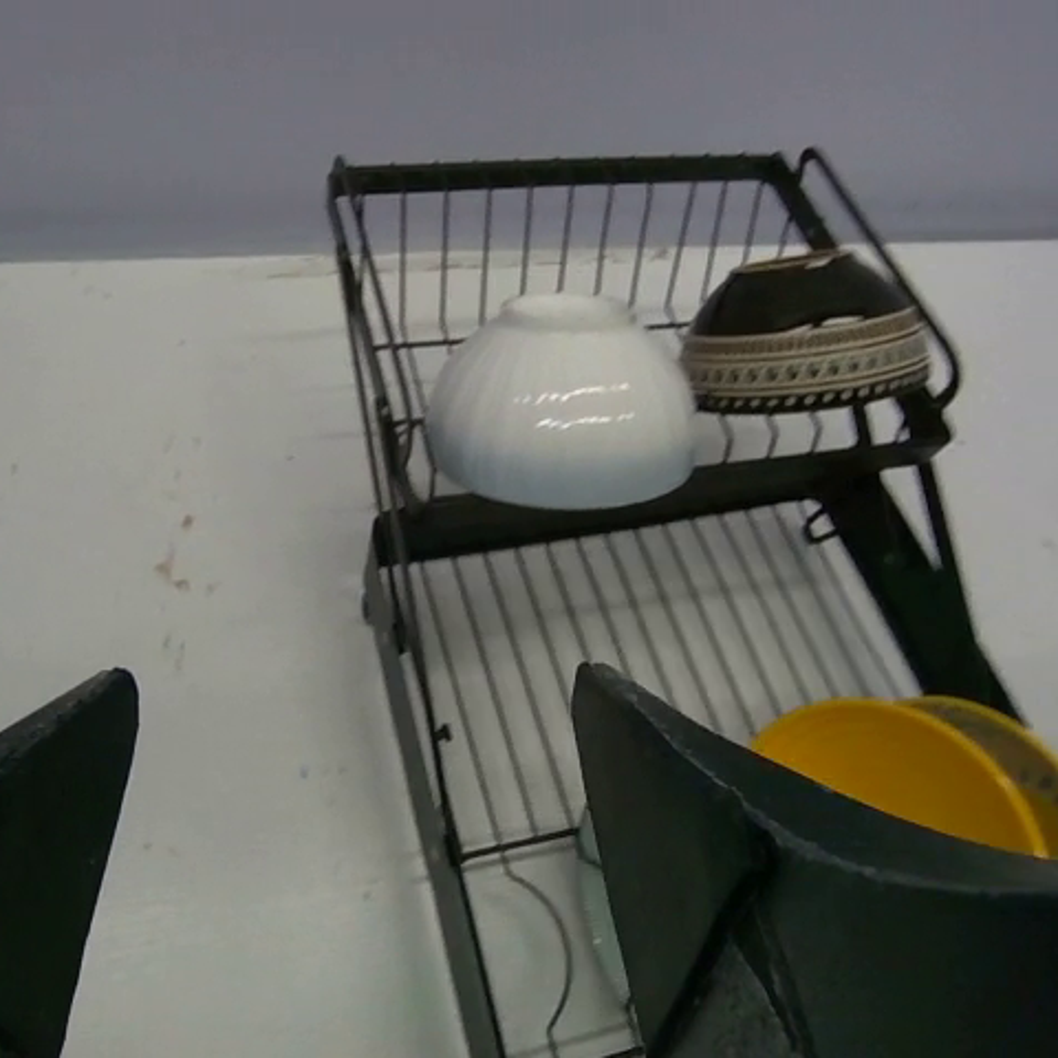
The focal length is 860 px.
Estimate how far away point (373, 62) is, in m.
0.494
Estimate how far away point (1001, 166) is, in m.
0.633
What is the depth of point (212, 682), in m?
0.427
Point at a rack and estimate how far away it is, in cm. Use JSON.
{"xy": [790, 583], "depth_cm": 49.0}
